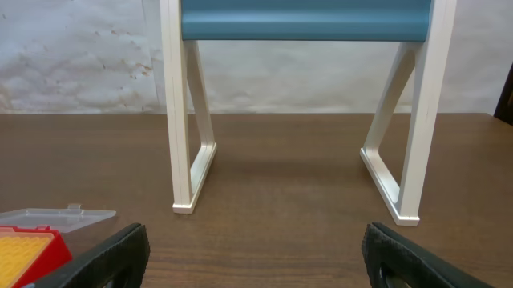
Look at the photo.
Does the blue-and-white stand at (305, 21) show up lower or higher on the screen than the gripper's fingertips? In the frame, the blue-and-white stand at (305, 21) appears higher than the gripper's fingertips.
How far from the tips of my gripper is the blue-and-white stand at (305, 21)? Distance is 237 millimetres.
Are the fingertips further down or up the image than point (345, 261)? In the image, the fingertips appear further up.
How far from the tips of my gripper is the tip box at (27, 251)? Distance is 244 millimetres.
